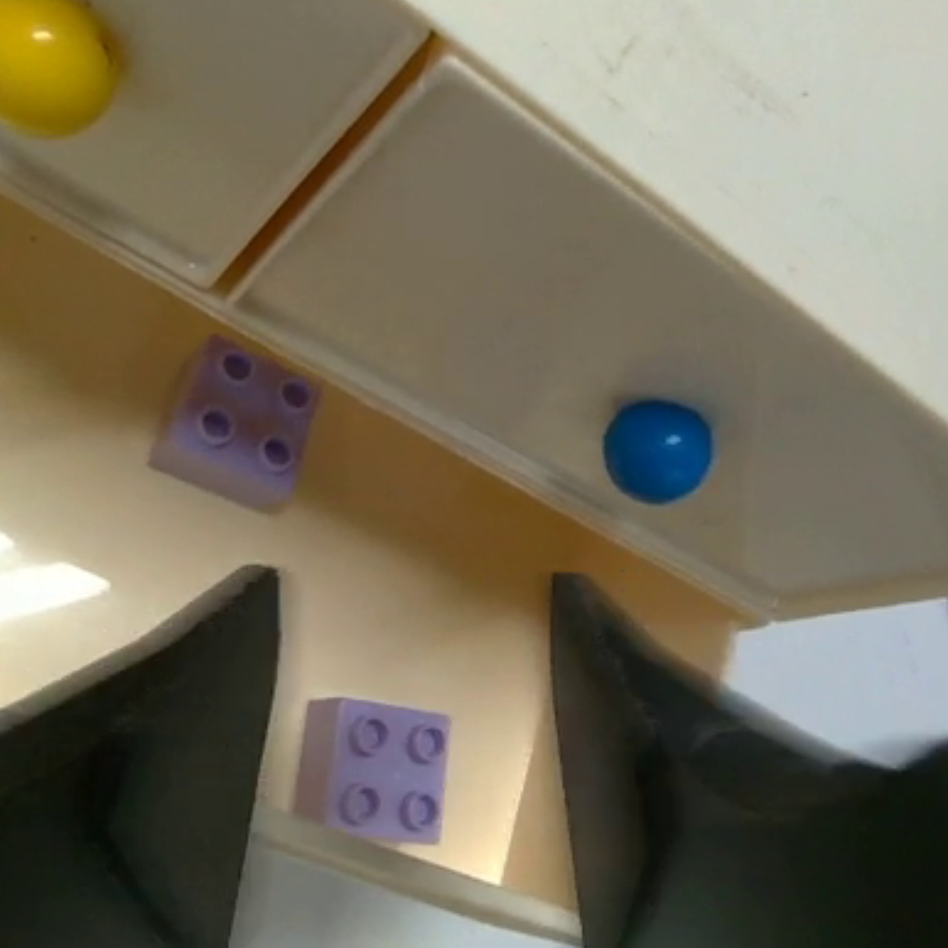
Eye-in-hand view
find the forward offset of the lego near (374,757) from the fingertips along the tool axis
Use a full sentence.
Projected onto the approach axis, the distance from the fingertips to the lego near (374,757) comes to 1.4 cm.
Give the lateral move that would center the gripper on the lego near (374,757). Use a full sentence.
The left/right displacement of the lego near (374,757) relative to the tool tip is 1.2 cm to the left.
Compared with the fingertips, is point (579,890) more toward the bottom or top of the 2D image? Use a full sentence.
Point (579,890) is closer to the bottom edge than the fingertips.
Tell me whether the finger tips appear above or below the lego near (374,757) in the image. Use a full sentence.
The finger tips appear above the lego near (374,757) in the image.
